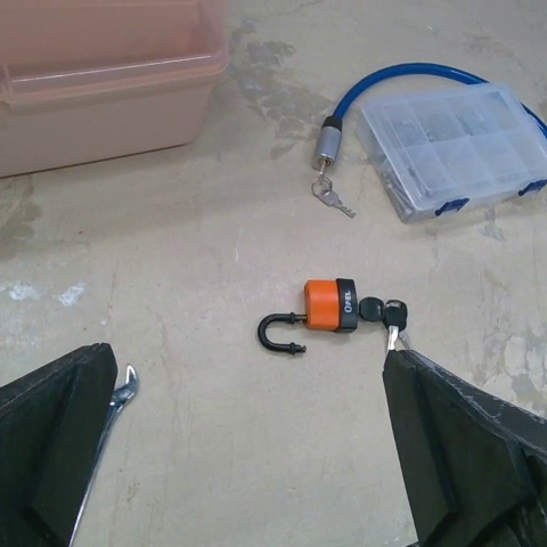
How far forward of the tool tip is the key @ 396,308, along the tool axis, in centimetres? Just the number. 18.9
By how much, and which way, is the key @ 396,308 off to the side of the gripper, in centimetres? right: 11.7
